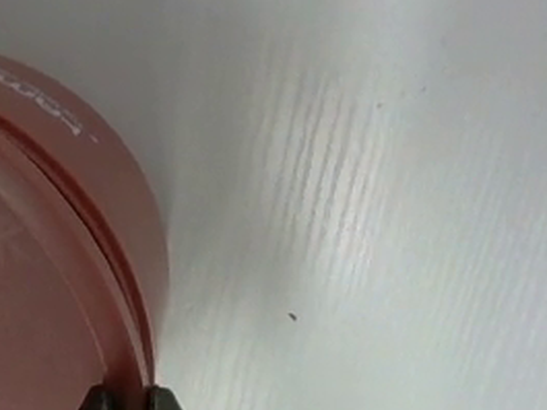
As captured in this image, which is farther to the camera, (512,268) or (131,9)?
(512,268)

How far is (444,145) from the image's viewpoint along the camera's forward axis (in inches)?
10.69

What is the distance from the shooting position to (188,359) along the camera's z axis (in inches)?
11.25

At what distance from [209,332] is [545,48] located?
0.139 meters

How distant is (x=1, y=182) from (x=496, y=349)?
0.686 ft

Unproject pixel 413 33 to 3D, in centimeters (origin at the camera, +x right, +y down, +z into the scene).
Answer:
(4.1, -5.1, 26.2)

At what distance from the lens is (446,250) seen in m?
0.280

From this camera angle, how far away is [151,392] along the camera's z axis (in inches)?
5.36

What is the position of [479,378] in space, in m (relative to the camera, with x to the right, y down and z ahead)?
(0.071, 0.061, 0.293)

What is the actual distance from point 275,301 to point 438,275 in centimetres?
5.5

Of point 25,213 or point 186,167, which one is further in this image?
point 186,167

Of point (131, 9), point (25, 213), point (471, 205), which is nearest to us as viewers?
point (25, 213)

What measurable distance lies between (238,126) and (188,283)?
2.22 inches

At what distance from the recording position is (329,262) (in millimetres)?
279

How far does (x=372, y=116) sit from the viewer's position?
26.8cm

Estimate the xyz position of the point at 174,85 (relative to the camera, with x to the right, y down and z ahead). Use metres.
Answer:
(-0.032, -0.038, 0.262)

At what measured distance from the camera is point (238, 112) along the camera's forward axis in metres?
0.265

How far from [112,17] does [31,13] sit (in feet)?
0.084

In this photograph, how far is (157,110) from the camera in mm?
263

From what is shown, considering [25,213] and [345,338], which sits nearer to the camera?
[25,213]

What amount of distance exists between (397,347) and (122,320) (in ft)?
0.559

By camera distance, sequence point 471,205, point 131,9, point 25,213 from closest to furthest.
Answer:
point 25,213, point 131,9, point 471,205

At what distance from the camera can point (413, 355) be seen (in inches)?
11.39
